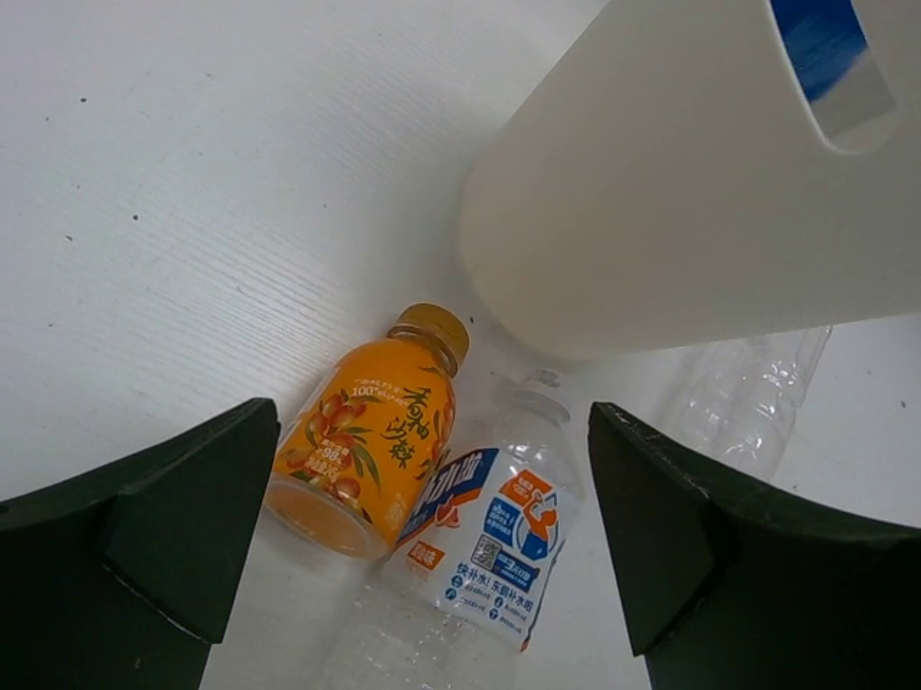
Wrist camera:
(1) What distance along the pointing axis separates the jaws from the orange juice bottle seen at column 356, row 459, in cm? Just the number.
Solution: 2.2
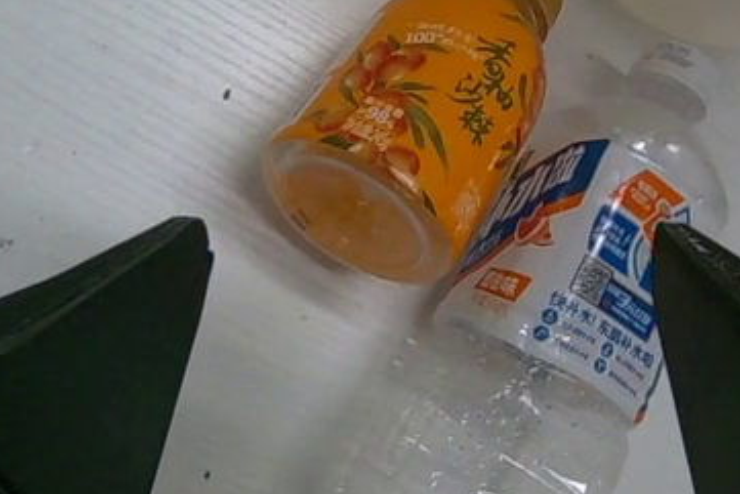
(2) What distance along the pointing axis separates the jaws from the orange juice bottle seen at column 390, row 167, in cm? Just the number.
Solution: 4.5
